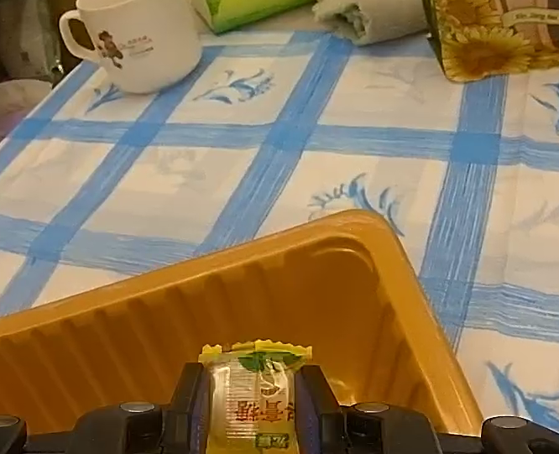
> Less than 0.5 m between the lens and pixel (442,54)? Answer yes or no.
yes
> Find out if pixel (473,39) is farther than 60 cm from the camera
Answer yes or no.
no
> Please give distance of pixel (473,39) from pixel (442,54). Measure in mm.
Around 24 mm.
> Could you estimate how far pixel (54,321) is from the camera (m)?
I'd say 0.233 m.
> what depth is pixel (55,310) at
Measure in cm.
About 23.6 cm.
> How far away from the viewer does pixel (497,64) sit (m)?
The camera is 0.388 m from pixel (497,64).
